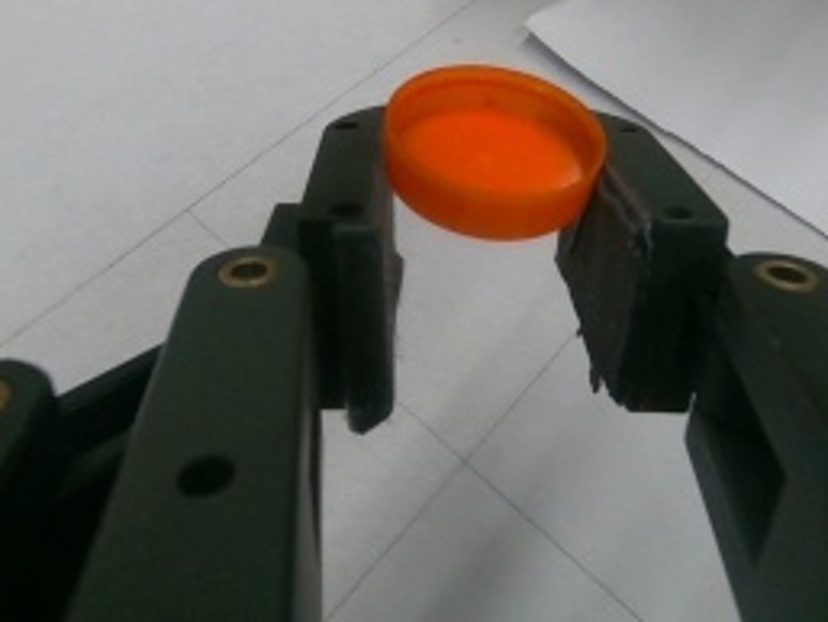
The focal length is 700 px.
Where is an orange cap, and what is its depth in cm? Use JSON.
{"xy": [494, 143], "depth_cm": 10.4}
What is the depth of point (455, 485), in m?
0.140
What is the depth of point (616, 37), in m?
0.214
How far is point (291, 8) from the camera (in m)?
0.220
